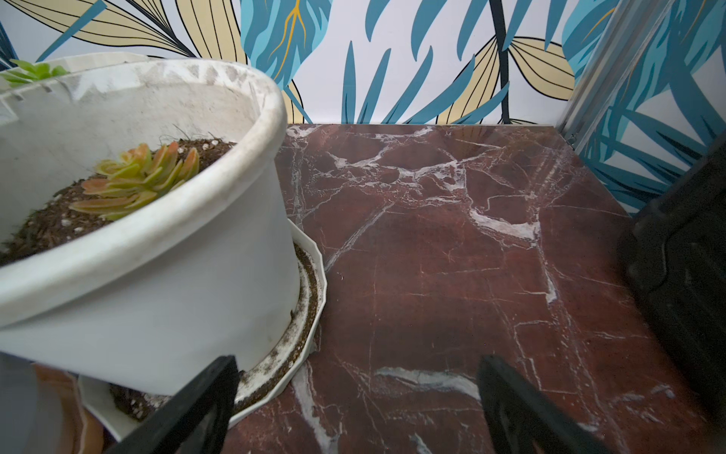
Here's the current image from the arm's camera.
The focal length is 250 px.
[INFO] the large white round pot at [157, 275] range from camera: 8 centimetres
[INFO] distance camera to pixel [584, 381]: 16 centimetres
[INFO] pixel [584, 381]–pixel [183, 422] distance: 22 centimetres
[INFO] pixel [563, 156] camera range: 33 centimetres
